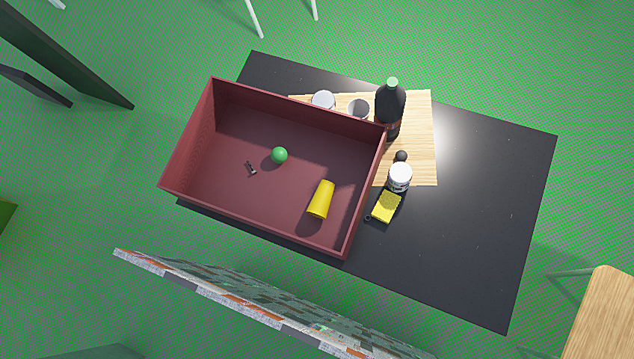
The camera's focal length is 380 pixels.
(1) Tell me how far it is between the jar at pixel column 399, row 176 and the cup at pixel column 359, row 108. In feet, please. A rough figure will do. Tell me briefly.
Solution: Straight line: 1 foot.
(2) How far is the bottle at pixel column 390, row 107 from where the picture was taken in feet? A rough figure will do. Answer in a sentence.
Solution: It's 3 feet away.
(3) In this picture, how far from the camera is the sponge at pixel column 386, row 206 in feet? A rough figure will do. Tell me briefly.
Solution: Around 4 feet.
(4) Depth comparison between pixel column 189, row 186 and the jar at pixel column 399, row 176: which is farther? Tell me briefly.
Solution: Looks like pixel column 189, row 186.
